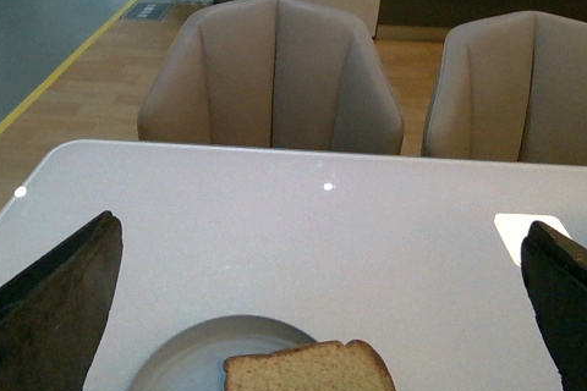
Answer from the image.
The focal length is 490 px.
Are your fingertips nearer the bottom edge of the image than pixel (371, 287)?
no
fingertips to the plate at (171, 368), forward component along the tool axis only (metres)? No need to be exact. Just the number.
0.19
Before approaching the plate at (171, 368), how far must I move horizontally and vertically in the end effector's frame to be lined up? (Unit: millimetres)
left 100; down 331
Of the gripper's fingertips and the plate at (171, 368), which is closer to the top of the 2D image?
the gripper's fingertips
